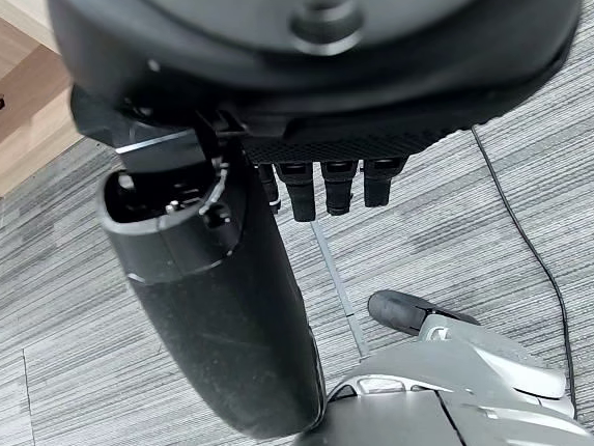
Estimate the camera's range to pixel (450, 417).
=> 128mm.
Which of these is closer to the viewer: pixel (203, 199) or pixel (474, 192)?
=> Pixel (203, 199).
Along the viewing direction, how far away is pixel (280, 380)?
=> 78mm.
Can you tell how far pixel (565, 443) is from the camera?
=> 111mm.
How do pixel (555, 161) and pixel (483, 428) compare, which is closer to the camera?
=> Pixel (483, 428).
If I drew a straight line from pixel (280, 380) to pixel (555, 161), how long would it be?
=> 666mm.
